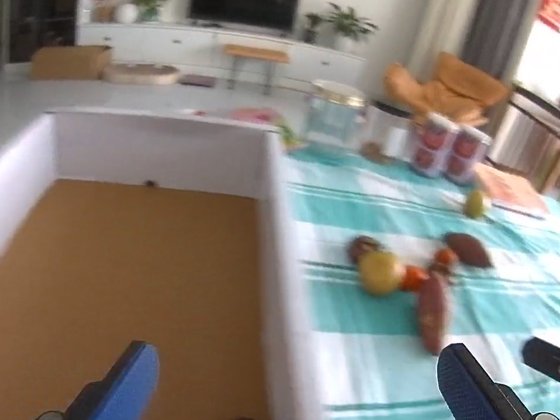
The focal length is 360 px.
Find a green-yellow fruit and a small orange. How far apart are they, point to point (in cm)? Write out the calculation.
Green-yellow fruit: at (380, 267), depth ≈ 36.7 cm
Small orange: at (415, 275), depth ≈ 39.4 cm
Gap across the image ≈ 5.0 cm
Depth gap = 39.4 - 36.7 = 2.7 cm
Straight-line distance = √(gap across the image² + depth gap²) = √(5.0² + 2.7²) = 5.7 cm
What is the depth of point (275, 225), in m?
0.307
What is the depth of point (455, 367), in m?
0.098
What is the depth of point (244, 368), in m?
0.276
